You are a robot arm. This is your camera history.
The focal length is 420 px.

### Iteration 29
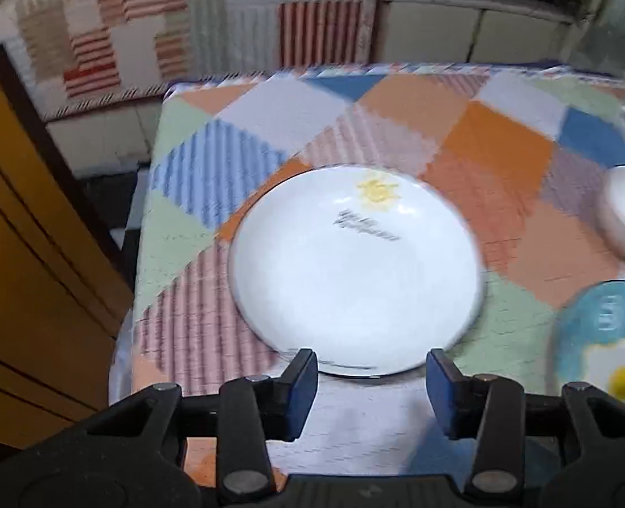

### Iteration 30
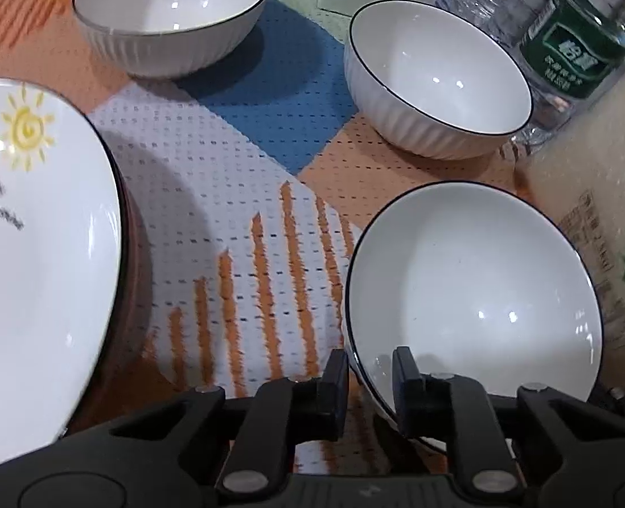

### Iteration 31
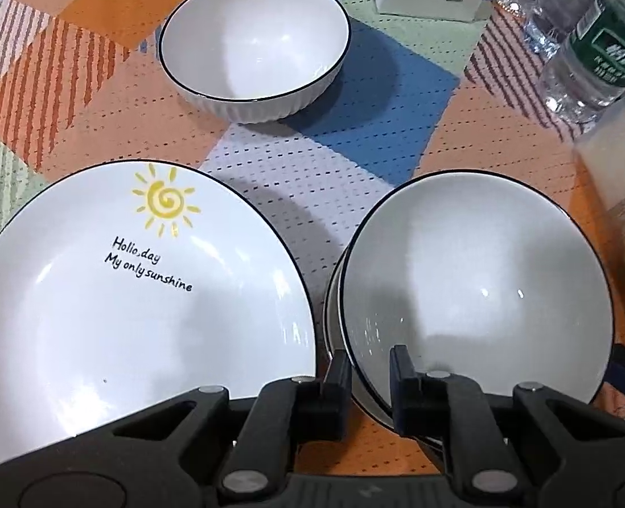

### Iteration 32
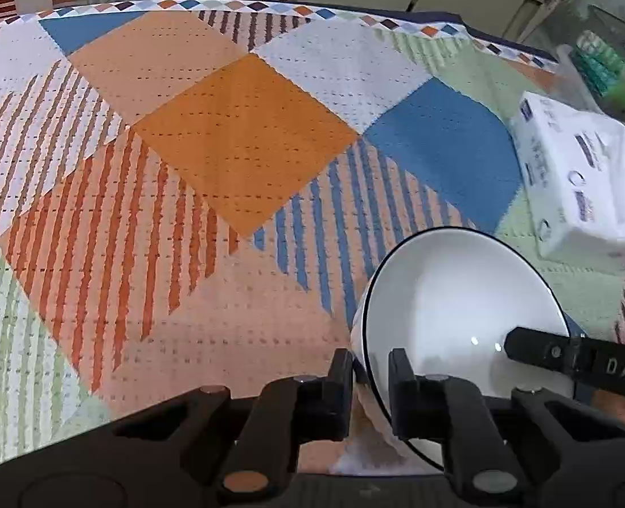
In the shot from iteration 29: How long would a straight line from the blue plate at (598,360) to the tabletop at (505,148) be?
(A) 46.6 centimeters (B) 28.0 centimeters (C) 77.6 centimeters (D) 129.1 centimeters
B
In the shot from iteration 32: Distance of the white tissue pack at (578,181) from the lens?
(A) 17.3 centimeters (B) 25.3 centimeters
B
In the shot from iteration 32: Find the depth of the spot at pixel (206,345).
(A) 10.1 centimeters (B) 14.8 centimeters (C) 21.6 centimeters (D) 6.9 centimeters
C
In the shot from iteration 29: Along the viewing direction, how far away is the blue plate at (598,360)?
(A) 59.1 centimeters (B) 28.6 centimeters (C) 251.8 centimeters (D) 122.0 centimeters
B
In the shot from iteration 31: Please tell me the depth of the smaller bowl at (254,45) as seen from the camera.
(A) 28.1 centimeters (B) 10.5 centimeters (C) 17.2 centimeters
A
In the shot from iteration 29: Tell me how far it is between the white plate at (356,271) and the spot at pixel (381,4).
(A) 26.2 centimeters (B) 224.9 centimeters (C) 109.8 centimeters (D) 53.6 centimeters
C
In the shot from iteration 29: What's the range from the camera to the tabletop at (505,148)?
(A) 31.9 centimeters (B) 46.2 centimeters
B
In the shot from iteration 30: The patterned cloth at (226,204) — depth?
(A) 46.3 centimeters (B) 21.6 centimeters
B
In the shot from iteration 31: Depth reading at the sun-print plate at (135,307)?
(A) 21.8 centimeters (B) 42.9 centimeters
A
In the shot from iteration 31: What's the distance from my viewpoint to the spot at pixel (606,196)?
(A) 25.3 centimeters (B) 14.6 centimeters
A
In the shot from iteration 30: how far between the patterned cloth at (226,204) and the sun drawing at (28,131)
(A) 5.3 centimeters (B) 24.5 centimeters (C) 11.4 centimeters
C
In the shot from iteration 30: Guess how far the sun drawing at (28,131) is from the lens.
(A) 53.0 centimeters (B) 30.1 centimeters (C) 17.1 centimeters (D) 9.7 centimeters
C
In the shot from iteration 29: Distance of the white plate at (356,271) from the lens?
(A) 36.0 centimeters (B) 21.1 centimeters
A
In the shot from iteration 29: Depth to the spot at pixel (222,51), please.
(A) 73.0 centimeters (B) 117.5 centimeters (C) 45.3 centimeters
B
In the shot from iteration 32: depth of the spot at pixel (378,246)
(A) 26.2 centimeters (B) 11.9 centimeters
A
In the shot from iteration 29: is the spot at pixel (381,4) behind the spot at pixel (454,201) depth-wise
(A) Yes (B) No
A
